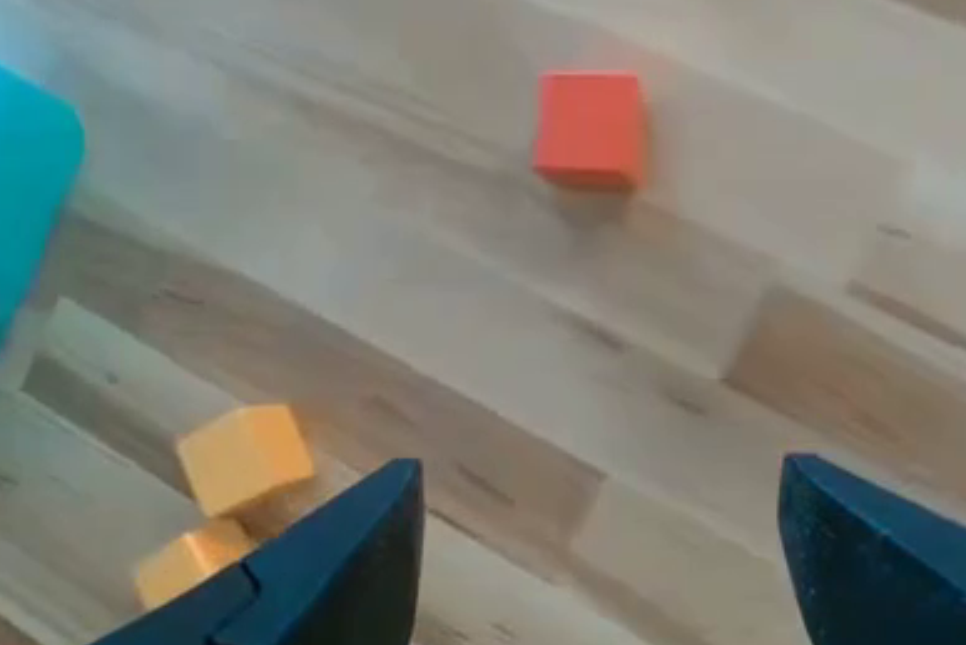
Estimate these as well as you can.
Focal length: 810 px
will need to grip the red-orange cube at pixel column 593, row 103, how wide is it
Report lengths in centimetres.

3.3

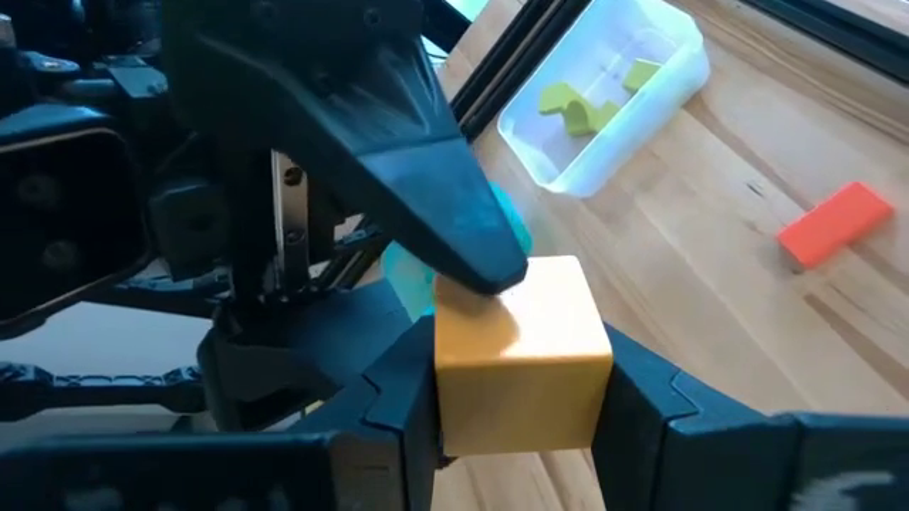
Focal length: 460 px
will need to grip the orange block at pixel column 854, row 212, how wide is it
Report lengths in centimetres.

3.2

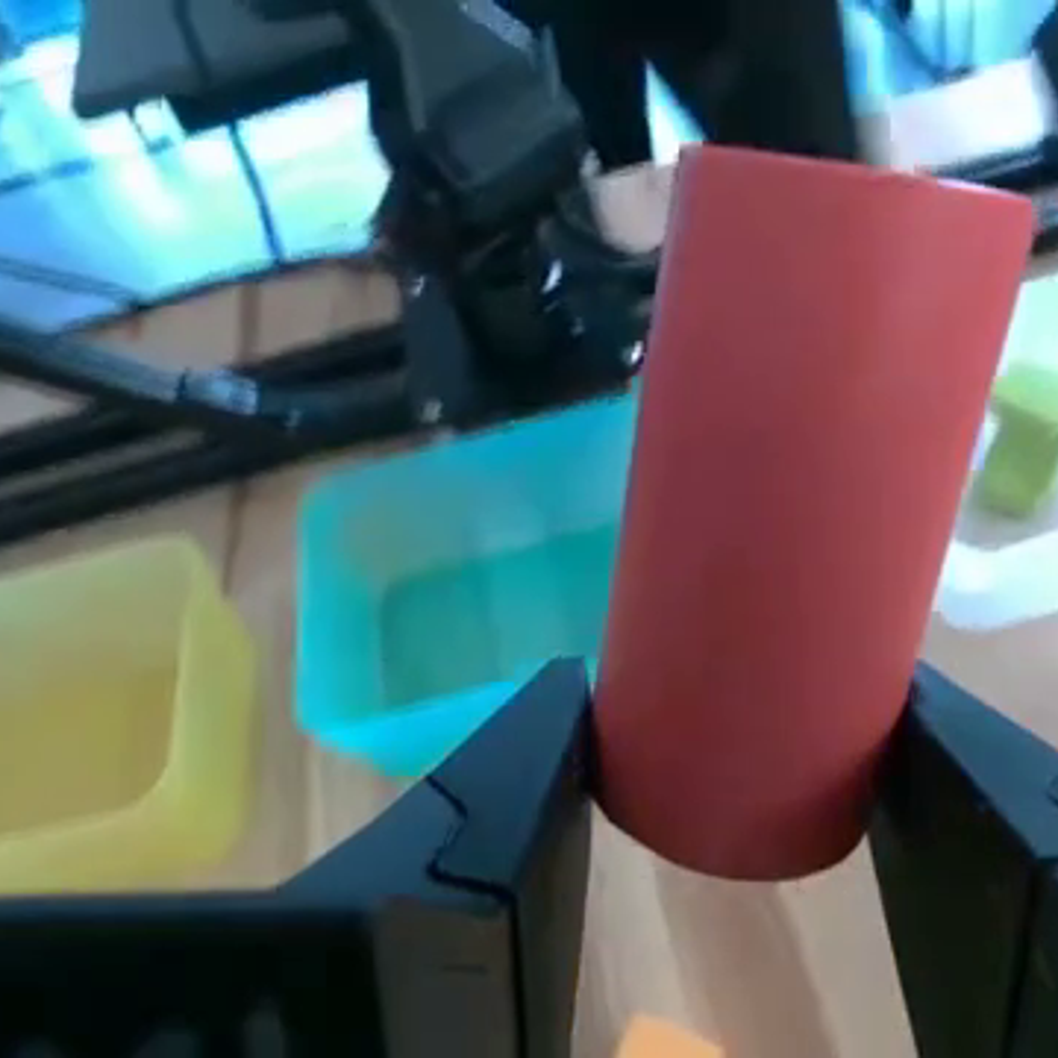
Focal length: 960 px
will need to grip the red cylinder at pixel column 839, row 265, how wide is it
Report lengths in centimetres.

2.6

